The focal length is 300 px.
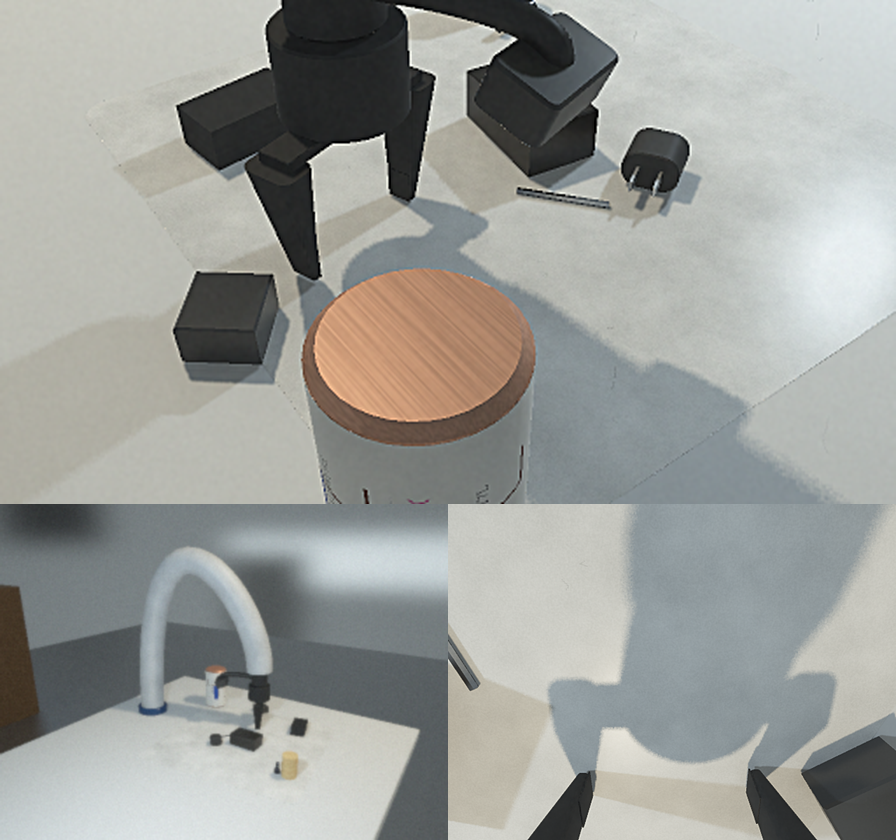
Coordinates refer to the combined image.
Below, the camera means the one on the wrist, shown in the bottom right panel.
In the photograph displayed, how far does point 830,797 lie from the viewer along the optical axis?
125mm

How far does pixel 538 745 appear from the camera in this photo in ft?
0.440

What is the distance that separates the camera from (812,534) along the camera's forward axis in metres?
0.106

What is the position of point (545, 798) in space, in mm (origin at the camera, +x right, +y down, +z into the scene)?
(-60, 60, 145)

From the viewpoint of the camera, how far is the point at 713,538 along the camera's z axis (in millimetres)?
105

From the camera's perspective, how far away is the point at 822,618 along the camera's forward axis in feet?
0.384

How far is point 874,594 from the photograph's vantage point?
0.374 ft

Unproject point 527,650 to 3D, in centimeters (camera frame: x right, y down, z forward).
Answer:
(-5.6, -0.8, 11.8)

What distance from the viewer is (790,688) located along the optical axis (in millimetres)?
128

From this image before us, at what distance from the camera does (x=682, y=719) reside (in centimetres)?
13.1
